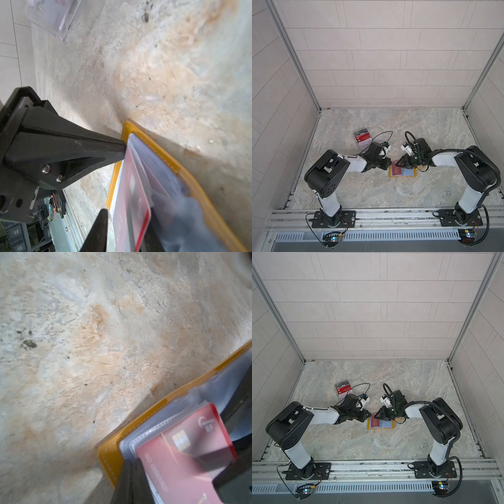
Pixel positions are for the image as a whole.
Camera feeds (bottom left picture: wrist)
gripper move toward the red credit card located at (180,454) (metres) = 0.029 right, 0.010 up, 0.001 forward
